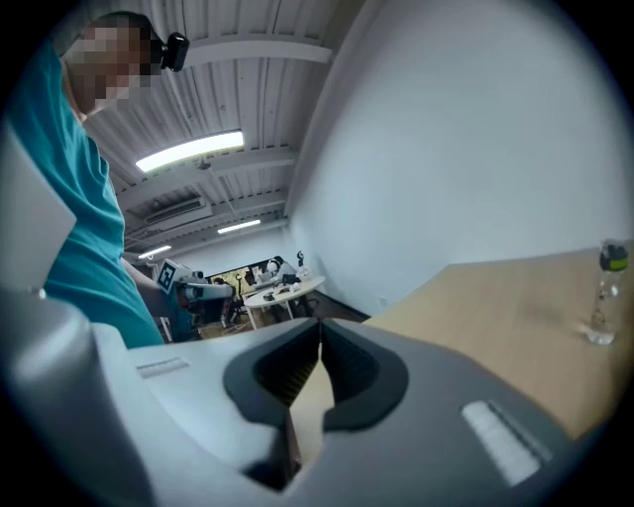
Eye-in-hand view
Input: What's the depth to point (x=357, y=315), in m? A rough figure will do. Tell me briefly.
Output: Point (x=357, y=315) sits 1.97 m from the camera.
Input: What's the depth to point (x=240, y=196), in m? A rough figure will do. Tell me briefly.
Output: Point (x=240, y=196) sits 3.28 m from the camera.
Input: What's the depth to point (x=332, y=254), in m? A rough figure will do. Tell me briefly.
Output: Point (x=332, y=254) sits 2.22 m from the camera.
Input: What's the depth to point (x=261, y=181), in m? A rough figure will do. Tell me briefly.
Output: Point (x=261, y=181) sits 3.00 m from the camera.
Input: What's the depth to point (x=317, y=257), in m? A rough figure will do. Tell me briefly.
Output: Point (x=317, y=257) sits 2.90 m from the camera.
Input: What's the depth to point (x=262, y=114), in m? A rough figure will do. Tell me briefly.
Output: Point (x=262, y=114) sits 1.42 m from the camera.
